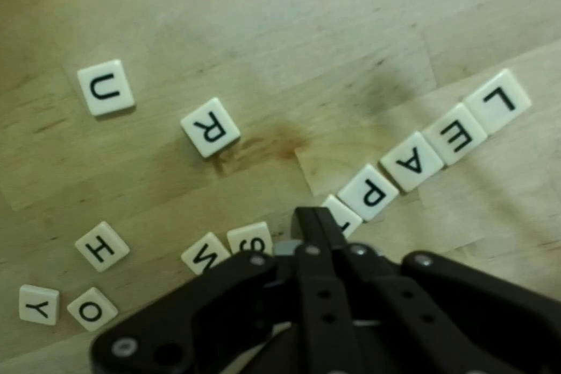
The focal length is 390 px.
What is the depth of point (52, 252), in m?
0.19
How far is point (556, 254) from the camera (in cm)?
17.3
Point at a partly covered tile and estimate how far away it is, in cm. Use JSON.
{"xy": [250, 237], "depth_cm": 17.6}
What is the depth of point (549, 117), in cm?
15.6
